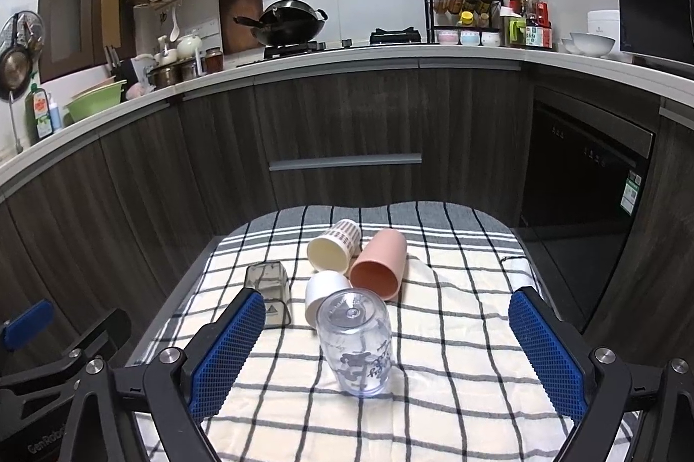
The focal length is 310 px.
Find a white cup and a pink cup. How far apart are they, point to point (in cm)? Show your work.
White cup: at (325, 283), depth ≈ 38.5 cm
Pink cup: at (377, 271), depth ≈ 44.1 cm
Difference in the image plane ≈ 6.7 cm
Depth difference = 44.1 - 38.5 = 5.6 cm
Straight-line distance = sqrt(difference in the image plane^2 + depth difference^2) = sqrt(6.7^2 + 5.6^2) = 8.7 cm
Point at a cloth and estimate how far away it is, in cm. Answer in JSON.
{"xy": [466, 429], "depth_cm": 24.9}
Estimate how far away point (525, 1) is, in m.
1.04
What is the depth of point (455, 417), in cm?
26.5
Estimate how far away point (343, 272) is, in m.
0.48
